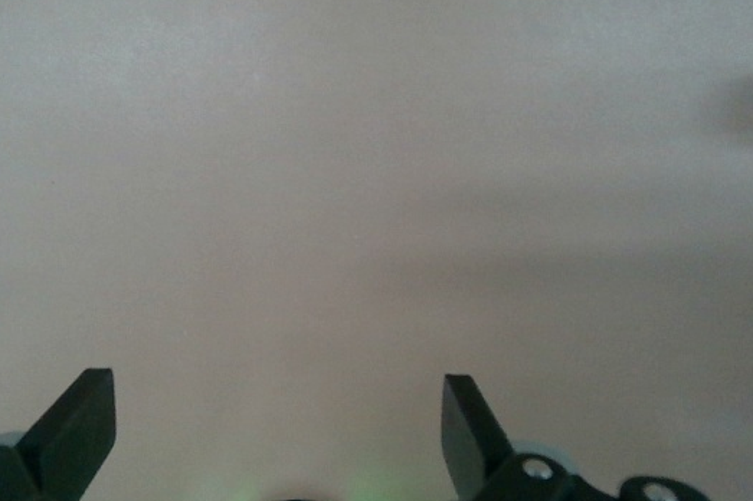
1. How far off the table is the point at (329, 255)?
It's 0.000 m up.
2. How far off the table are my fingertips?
I'd estimate 0.478 m.
